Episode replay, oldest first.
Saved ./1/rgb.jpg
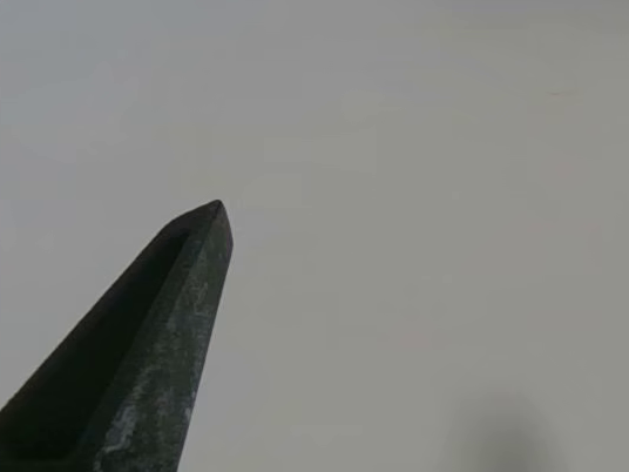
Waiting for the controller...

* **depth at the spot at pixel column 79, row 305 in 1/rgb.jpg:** 9.7 inches
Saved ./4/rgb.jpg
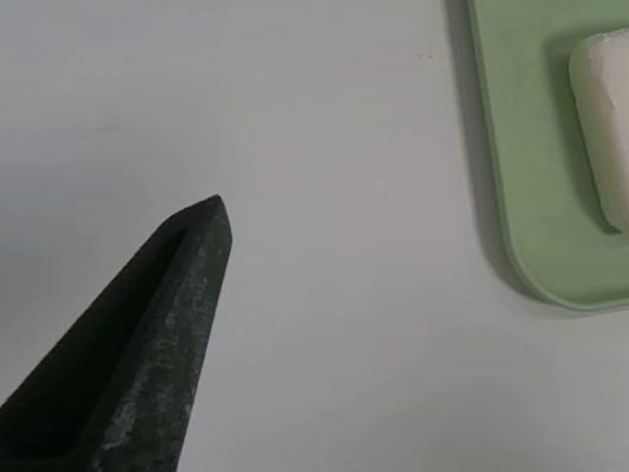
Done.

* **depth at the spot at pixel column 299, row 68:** 12.0 inches
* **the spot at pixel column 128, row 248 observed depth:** 11.4 inches
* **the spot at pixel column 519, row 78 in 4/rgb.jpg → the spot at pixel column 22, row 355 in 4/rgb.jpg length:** 8.6 inches
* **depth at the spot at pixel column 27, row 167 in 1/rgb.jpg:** 11.9 inches
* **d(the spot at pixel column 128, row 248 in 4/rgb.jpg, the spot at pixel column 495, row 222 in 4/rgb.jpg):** 5.6 inches
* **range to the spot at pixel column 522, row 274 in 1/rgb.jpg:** 9.1 inches
